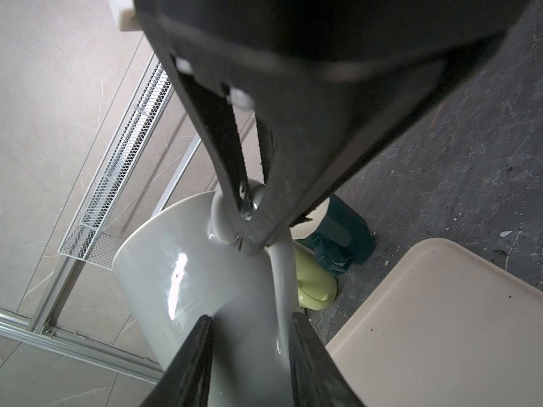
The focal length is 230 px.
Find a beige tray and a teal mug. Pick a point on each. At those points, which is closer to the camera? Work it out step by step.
Beige tray: at (457, 341), depth ≈ 21.8 cm
Teal mug: at (337, 235), depth ≈ 33.2 cm
Depths: 21.8 < 33.2
Answer: beige tray
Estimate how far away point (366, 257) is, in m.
0.34
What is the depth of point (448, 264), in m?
0.25
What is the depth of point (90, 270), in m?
0.62
